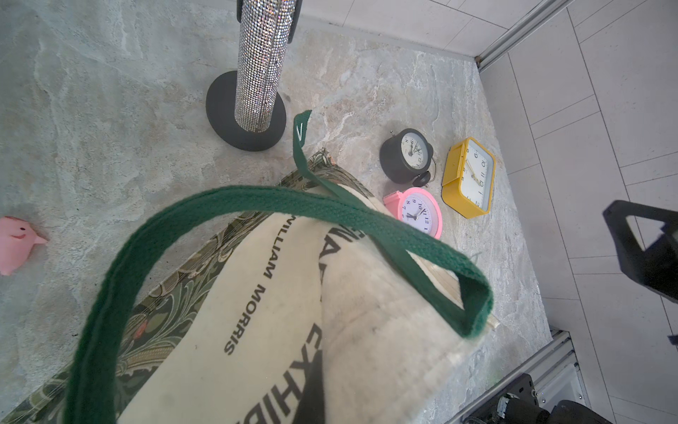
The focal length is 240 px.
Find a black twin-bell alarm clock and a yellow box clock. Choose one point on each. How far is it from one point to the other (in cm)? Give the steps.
Black twin-bell alarm clock: pixel (406, 153), depth ≈ 43.1 cm
Yellow box clock: pixel (469, 166), depth ≈ 49.9 cm
Difference across the image ≈ 15.7 cm
Depth difference = 49.9 − 43.1 = 6.8 cm
Straight-line distance = √(difference across the image² + depth difference²) = √(15.7² + 6.8²) = 17.1 cm
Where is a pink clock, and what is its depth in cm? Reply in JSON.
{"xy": [413, 206], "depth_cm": 43.9}
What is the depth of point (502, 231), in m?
0.577
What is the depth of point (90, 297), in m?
0.250
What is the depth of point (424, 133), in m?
0.516
